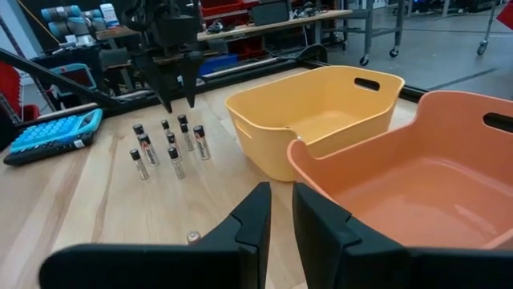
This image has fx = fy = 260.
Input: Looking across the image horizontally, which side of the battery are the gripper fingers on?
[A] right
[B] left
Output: [A]
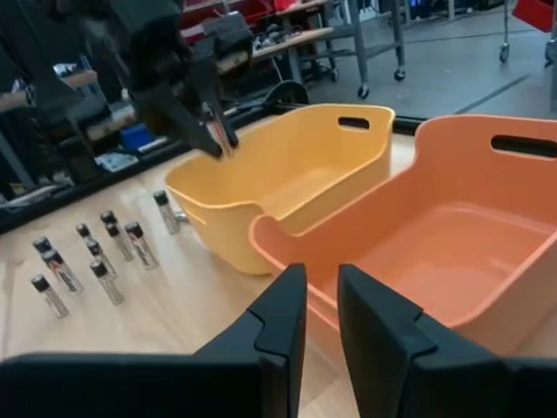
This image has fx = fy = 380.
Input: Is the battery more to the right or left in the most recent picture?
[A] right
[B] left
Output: [B]
